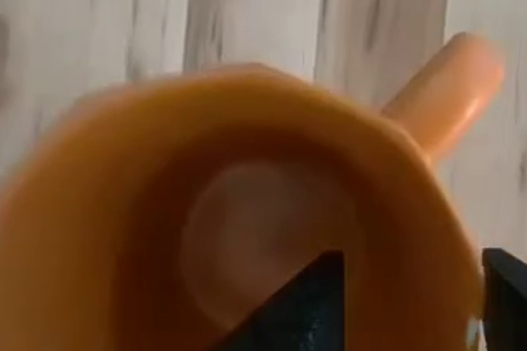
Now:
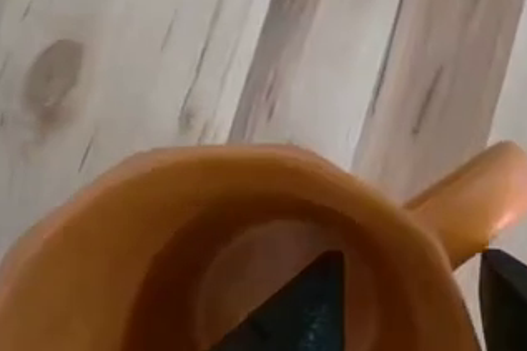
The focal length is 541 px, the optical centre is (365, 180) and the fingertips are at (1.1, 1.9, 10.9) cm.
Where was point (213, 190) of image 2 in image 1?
[180, 129]
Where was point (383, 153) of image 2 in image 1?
[342, 68]
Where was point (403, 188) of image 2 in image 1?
[369, 100]
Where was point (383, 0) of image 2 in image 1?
out of view
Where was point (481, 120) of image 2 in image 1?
[433, 19]
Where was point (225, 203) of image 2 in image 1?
[195, 142]
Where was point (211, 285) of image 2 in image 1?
[195, 237]
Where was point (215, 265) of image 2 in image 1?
[195, 214]
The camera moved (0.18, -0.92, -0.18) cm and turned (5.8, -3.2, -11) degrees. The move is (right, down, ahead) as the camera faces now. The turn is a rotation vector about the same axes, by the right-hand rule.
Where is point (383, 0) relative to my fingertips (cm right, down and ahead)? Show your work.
Match in image 1: out of view, so can't triangulate
Depth by eye ≈ 19.3 cm
Right of the camera = (x − centre x) × depth ÷ focal length = (383 − 365) × 19.3 ÷ 541 = 0.6 cm
Down from the camera = (y − centre y) × depth ÷ focal length = (0 − 180) × 19.3 ÷ 541 = -6.4 cm
Offset = (right, down, depth) − fingertips = (0.6, -6.4, 19.3) − (1.1, 1.9, 10.9) = (-0.5, -8.3, 8.4) cm
Between the fingers? no
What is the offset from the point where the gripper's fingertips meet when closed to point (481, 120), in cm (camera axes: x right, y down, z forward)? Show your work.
Match in image 1: (433, 19)
Lens distortion: small
With the camera's turn undone = (433, 19) rotated by (-5.8, 3.2, 11) degrees = (486, 94)
Shift in y = 94 − 120 = -26 px
Pixels from centre = 94 − 180 = -86 px
Depth = (focal length × move down − pixels from centre × move ahead) ÷ shift = (541 × (-0.92) − (-86) × (-0.18)) ÷ (-26) = (-497.72 − 15.48) ÷ (-26) = -513.2 ÷ (-26) = 19.7 cm
Right of the camera = (x − centre x) × depth ÷ focal length = (481 − 365) × 19.7 ÷ 541 = 4.2 cm
Down from the camera = (y − centre y) × depth ÷ focal length = (120 − 180) × 19.7 ÷ 541 = -2.2 cm
Offset = (right, down, depth) − fingertips = (4.2, -2.2, 19.7) − (1.1, 1.9, 10.9) = (3.1, -4.1, 8.8) cm
Between the fingers? no
